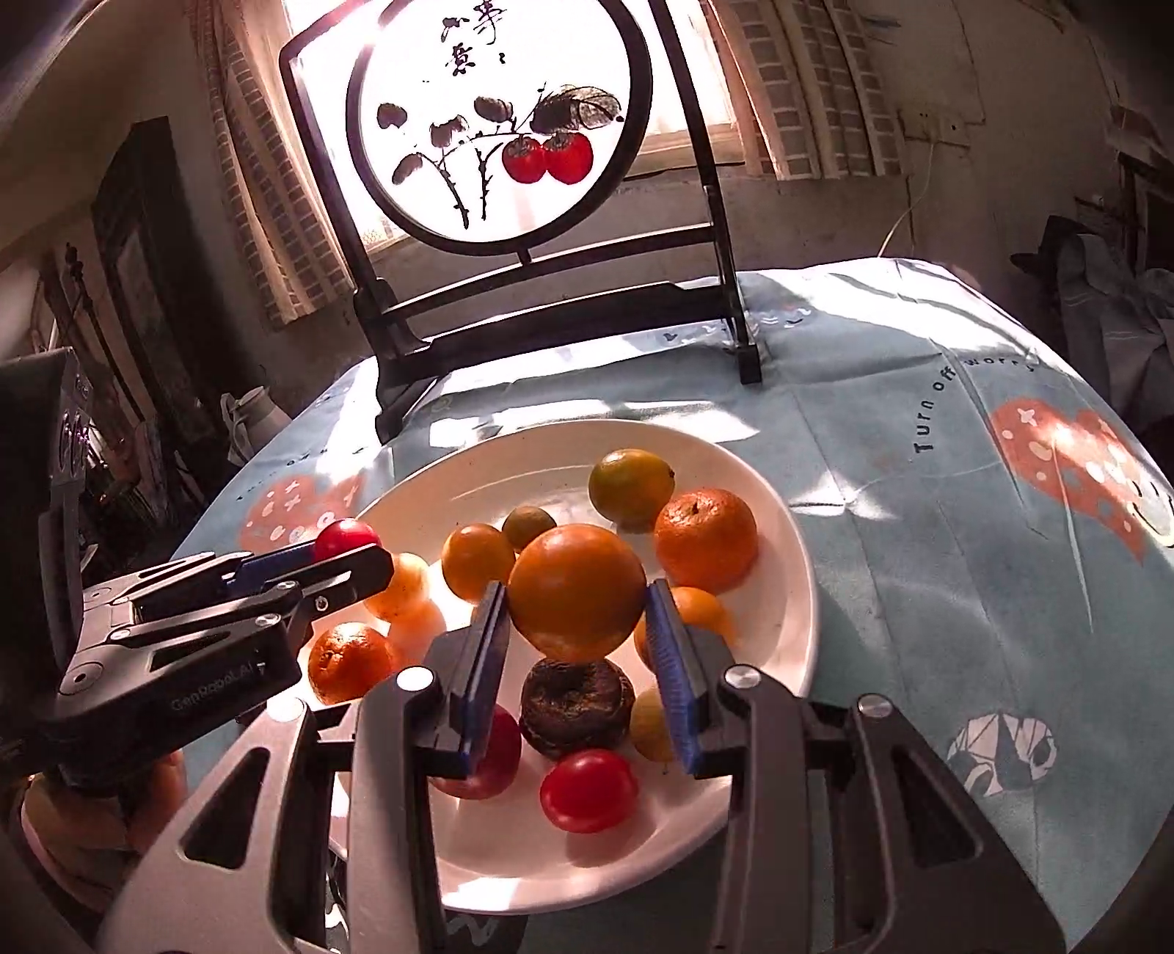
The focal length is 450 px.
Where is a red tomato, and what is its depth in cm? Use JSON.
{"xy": [588, 793], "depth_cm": 11.1}
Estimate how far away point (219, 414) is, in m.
1.182
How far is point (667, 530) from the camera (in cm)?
18.3
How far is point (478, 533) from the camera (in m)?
0.205
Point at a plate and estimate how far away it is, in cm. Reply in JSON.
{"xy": [503, 859], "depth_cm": 11.3}
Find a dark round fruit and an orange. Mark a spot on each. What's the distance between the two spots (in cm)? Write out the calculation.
Dark round fruit: pixel (577, 707), depth ≈ 14.1 cm
Orange: pixel (577, 584), depth ≈ 10.9 cm
Offset in the image plane ≈ 5.2 cm
Depth offset = 14.1 - 10.9 = 3.2 cm
Straight-line distance = √(offset in the image plane² + depth offset²) = √(5.2² + 3.2²) = 6.1 cm
